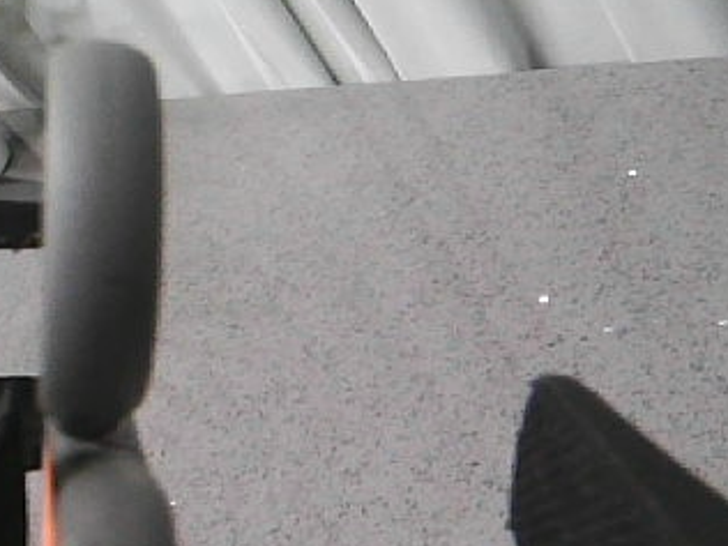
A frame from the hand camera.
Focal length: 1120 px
Report the depth value at the point at (192, 312).
29.8 inches

The point at (722, 84) vs the point at (411, 153), which is nearer the lens?
The point at (722, 84)

Which has the larger depth value, the point at (49, 240) or the point at (79, 14)?
The point at (79, 14)

How far into the scene is the point at (312, 296), counting from the camera?
27.5 inches

